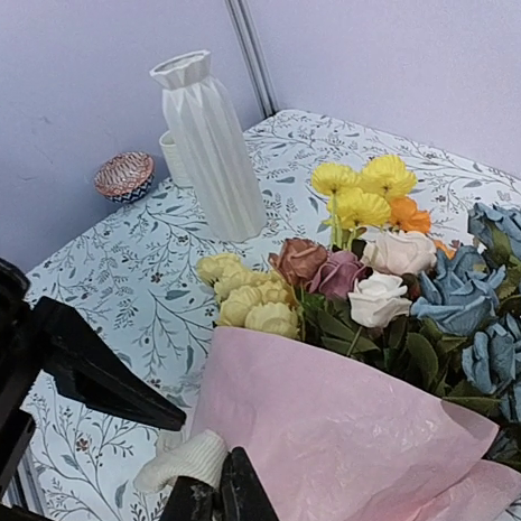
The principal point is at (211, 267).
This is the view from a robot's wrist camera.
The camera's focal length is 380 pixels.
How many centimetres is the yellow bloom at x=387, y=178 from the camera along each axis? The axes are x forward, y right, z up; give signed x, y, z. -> (37.6, 19.0, 9.5)
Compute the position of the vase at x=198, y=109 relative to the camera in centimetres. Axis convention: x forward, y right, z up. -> (37.8, -1.3, 16.5)
